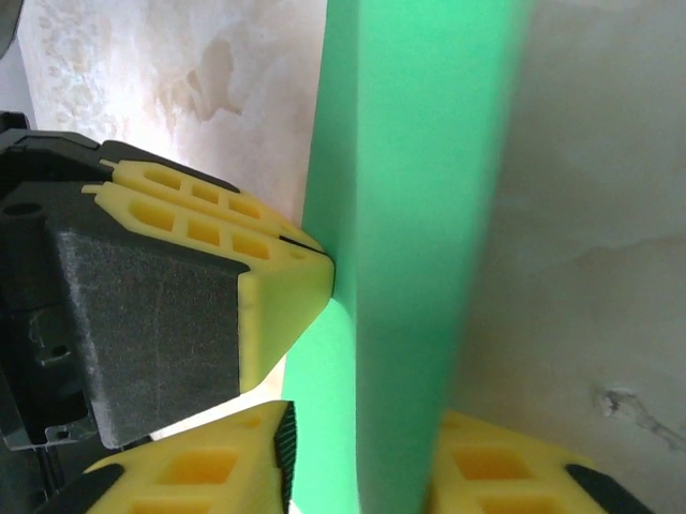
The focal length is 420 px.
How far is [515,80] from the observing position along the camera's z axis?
0.243 feet

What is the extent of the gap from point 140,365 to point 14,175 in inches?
2.05

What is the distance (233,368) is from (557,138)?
0.276ft

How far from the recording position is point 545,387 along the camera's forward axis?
82mm

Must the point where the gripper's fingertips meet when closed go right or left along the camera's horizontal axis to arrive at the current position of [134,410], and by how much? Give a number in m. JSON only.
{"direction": "left", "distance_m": 0.050}

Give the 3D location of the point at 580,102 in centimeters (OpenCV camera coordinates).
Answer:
(3.8, -2.6, 6.8)

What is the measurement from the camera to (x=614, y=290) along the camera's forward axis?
2.73 inches

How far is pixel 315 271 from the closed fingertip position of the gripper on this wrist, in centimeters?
3.9

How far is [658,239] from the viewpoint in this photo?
6.3 centimetres

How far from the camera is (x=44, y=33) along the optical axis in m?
0.378

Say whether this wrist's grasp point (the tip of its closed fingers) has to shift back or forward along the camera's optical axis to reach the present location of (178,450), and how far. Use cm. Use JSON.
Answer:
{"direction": "back", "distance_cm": 2.5}

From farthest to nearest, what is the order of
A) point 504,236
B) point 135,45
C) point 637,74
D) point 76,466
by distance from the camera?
1. point 76,466
2. point 135,45
3. point 504,236
4. point 637,74

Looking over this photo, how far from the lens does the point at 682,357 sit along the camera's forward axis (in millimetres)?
64

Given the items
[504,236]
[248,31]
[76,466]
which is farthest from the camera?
[76,466]

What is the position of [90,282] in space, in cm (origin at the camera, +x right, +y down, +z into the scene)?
(-4.9, 0.4, 8.1)

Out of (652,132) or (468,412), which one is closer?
(652,132)

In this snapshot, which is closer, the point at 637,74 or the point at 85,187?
the point at 637,74

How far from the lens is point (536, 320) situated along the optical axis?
0.265 ft

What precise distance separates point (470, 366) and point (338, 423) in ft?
0.199

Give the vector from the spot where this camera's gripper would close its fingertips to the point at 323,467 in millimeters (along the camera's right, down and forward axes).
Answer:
(-8, 39, 58)

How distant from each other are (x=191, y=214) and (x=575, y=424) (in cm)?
9.4

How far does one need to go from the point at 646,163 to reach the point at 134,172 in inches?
4.30

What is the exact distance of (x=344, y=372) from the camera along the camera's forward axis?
130 millimetres

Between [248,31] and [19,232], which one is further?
[248,31]

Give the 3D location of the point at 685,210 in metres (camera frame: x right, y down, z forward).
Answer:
(0.049, -0.007, 0.060)

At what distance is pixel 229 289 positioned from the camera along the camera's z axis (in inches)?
3.56
